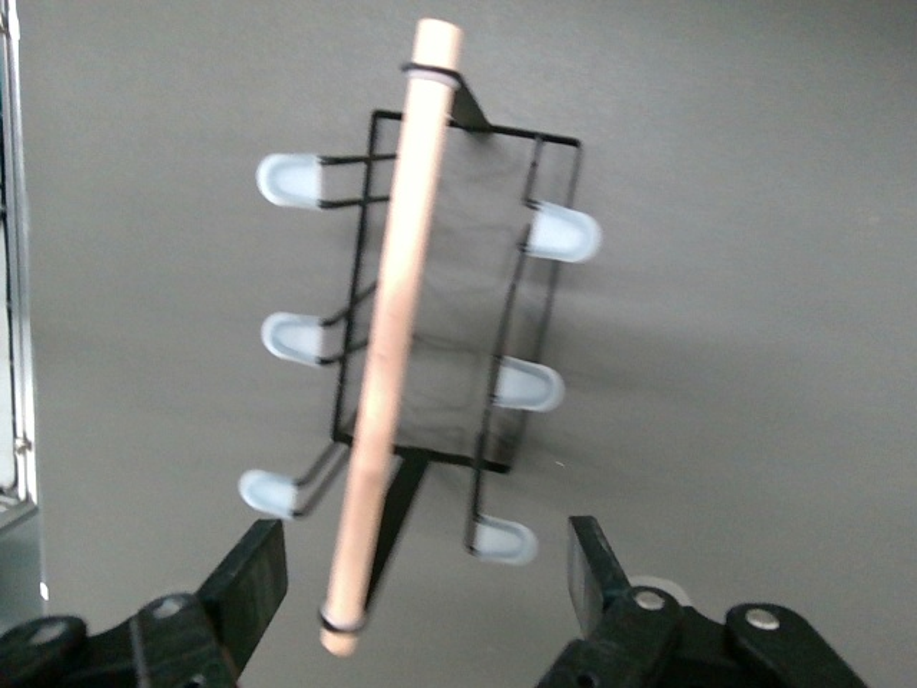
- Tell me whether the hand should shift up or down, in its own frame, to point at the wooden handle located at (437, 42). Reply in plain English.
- To aim directly at the wooden handle located at (437, 42), the end effector must shift, in its own frame, up.
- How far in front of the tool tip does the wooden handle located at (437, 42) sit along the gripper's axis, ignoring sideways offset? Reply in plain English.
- The fingertips would come level with the wooden handle located at (437, 42) after a forward move of 2.3 cm.
